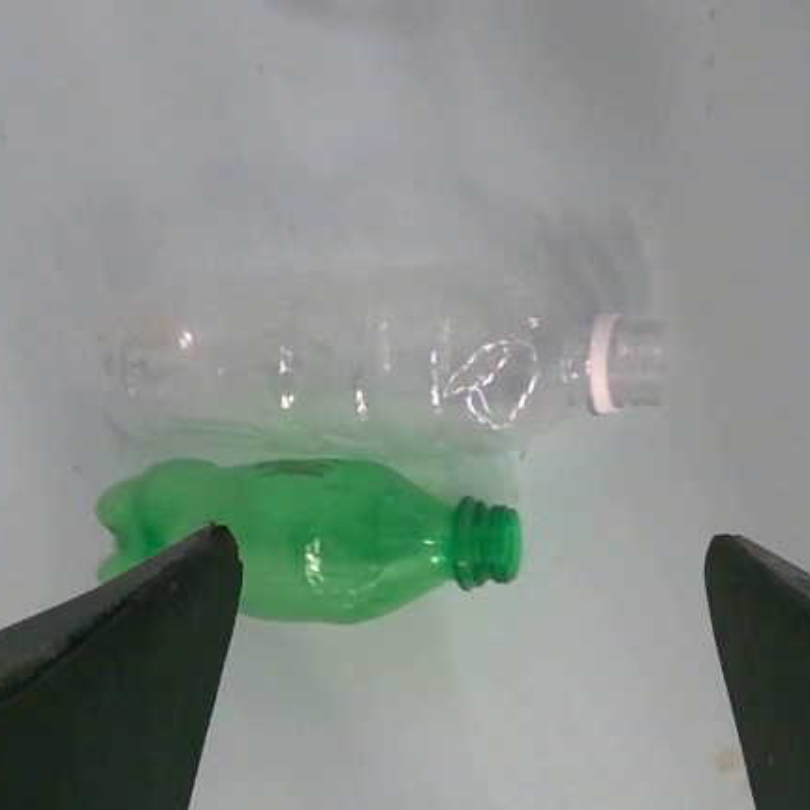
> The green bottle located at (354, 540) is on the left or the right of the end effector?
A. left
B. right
A
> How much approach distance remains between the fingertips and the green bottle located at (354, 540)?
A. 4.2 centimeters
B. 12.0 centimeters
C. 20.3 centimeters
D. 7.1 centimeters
D
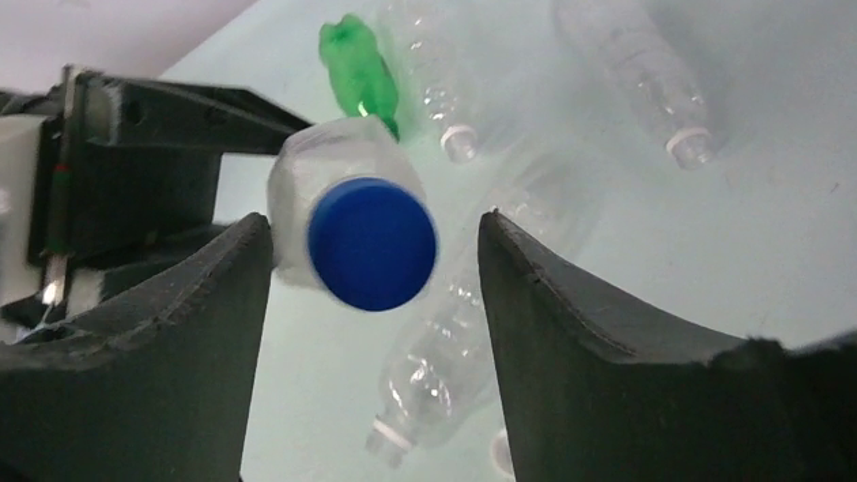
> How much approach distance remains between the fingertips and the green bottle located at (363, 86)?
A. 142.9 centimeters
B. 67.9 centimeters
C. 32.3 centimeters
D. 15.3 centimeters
C
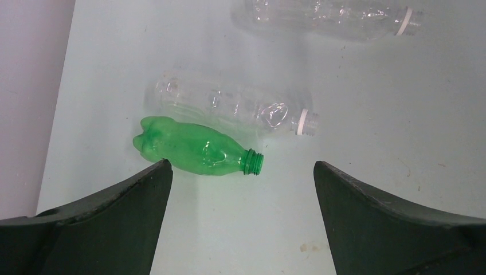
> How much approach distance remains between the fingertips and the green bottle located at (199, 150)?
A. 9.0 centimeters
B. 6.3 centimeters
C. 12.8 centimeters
A
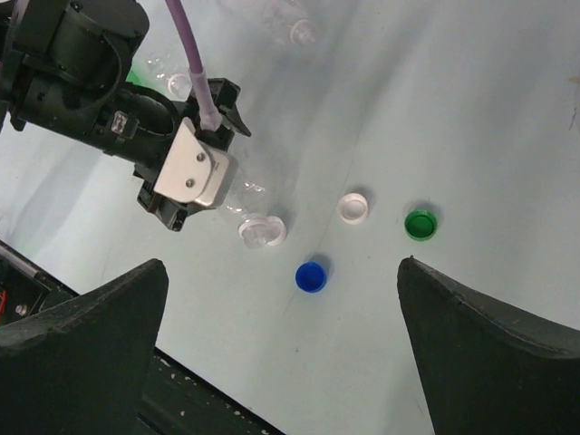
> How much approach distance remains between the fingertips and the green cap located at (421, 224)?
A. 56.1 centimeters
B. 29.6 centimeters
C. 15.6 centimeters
C
